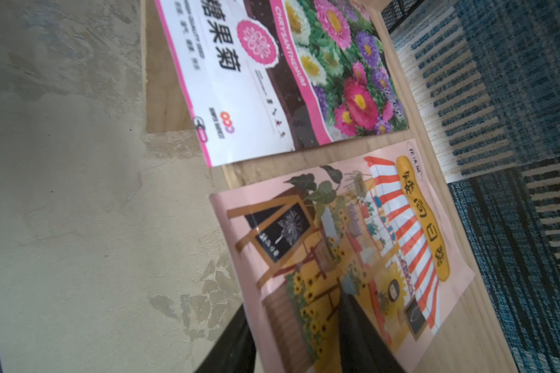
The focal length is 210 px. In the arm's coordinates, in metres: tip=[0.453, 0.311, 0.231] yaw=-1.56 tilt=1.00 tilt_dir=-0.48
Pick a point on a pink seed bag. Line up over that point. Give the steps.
Pink seed bag: at (361, 229)
Where the gripper would land: (300, 309)
Offset right in the picture ≈ 0.034 m
Offset up in the picture ≈ 0.036 m
Picture right, in the arm's axes = (cos(yaw), sin(yaw)) = (cos(-1.56), sin(-1.56)) = (0.011, -1.000)
Picture up, in the arm's axes = (-sin(yaw), cos(yaw)) = (1.000, 0.011)
Move = offset right × picture right + offset up × picture up = 0.034 × (0.011, -1.000) + 0.036 × (1.000, 0.011) = (0.036, -0.034) m
Target = tip + move = (0.453, 0.311) + (0.036, -0.034) = (0.489, 0.277) m
Length of the move = √(0.036² + (-0.034)²) = 0.050 m
Lined up before the move (within 0.02 m)? 0.050 ≥ 0.02, so no
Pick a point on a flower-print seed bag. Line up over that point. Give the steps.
Flower-print seed bag: at (295, 72)
Where the gripper would land: (300, 309)
Offset right in the picture ≈ -0.014 m
Offset up in the picture ≈ 0.111 m
Picture right, in the arm's axes = (cos(yaw), sin(yaw)) = (cos(-1.56), sin(-1.56)) = (0.011, -1.000)
Picture up, in the arm's axes = (-sin(yaw), cos(yaw)) = (1.000, 0.011)
Move = offset right × picture right + offset up × picture up = -0.014 × (0.011, -1.000) + 0.111 × (1.000, 0.011) = (0.111, 0.015) m
Target = tip + move = (0.453, 0.311) + (0.111, 0.015) = (0.564, 0.326) m
Length of the move = √(0.111² + 0.015²) = 0.112 m
Lined up before the move (within 0.02 m)? 0.112 ≥ 0.02, so no
